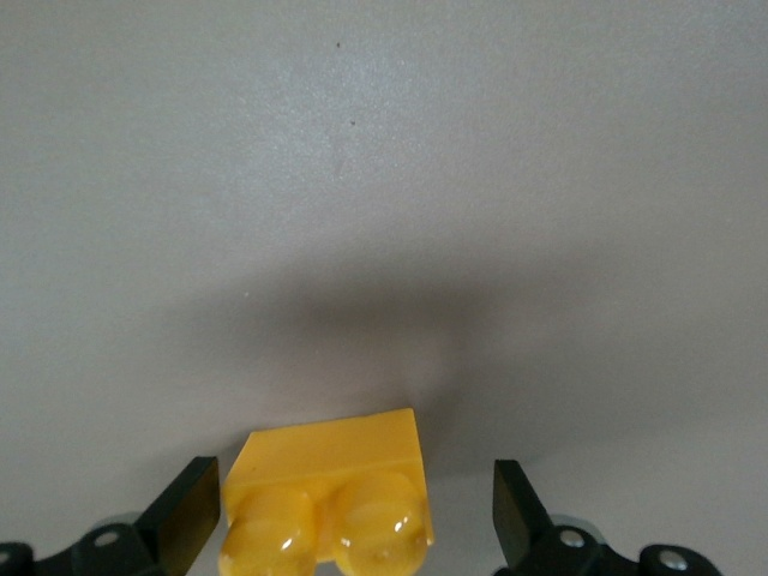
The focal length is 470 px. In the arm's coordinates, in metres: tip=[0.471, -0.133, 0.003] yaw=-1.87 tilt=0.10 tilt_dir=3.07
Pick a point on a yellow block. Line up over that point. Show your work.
Yellow block: at (327, 497)
Going straight down, the gripper lands at: (358, 469)
Error right in the picture ≈ -0.008 m
Error up in the picture ≈ 0.006 m, after correcting for the viewing angle (in raw pixels, the point is below the landing spot)
Picture right, in the arm's axes = (cos(yaw), sin(yaw)) = (cos(-1.87), sin(-1.87)) = (-0.295, -0.956)
Picture up, in the arm's axes = (-sin(yaw), cos(yaw)) = (0.956, -0.295)
Move = error right × picture right + error up × picture up = -0.008 × (-0.295, -0.956) + 0.006 × (0.956, -0.295) = (0.008, 0.006) m
Target = tip + move = (0.471, -0.133) + (0.008, 0.006) = (0.479, -0.127) m
Distance to move = √(0.008² + 0.006²) = 0.010 m
Already lined up (within 0.02 m)? 0.010 < 0.02, so yes
